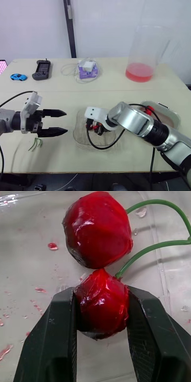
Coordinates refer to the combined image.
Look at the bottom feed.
In this photo, of pixel x=164, y=291 and pixel x=107, y=239, the one closer to the camera is pixel x=107, y=239.
The distance from the camera to the smooth green stem located at x=160, y=244 comes out to 0.11 meters.
In the real scene, the smooth green stem located at x=160, y=244 and pixel x=174, y=192 are separated by 0.03 meters, point to point.
The real-world distance between pixel x=107, y=239 and pixel x=70, y=265 is approximately 0.03 meters.
From the lens, pixel x=2, y=193 is about 0.10 meters away.
The range from the camera to pixel x=70, y=265 is 0.11 meters.
Relative to the camera, pixel x=174, y=192 sits at a depth of 0.11 meters.
